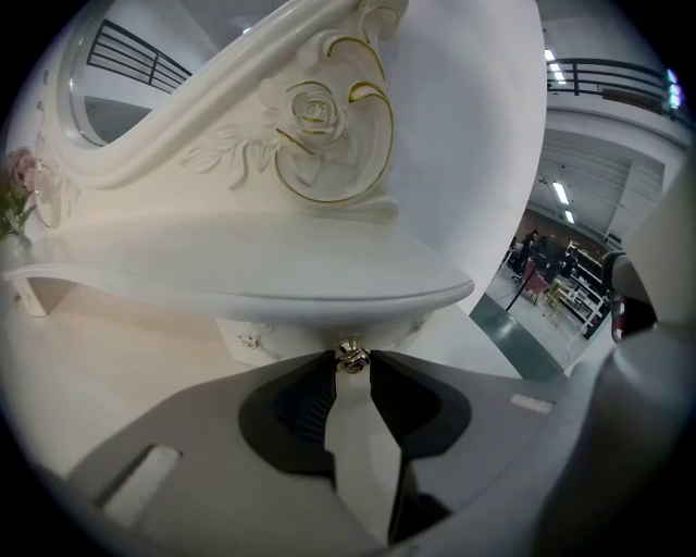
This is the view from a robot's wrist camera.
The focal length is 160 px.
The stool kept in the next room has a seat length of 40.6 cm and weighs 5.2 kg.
Operator: How far is the small gold knob at (x=351, y=354) from where the picture was taken?
Robot: 10.0 cm
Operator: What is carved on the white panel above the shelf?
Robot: A rose with leaves and gold-edged scrolls
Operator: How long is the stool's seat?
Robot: The stool's seat is 40.6 cm long.
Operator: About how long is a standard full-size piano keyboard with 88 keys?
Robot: It is about 1.2 metres, or roughly 4 feet, long.
Operator: Check: the spot at (x=246, y=208) nearer than 30 cm to camera?
Robot: Yes
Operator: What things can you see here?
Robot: White dressing table, mirror, drawer, knob, flowers, gripper, railings
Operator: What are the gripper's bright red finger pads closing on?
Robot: The pads are black, not red; they're on a gold knob.
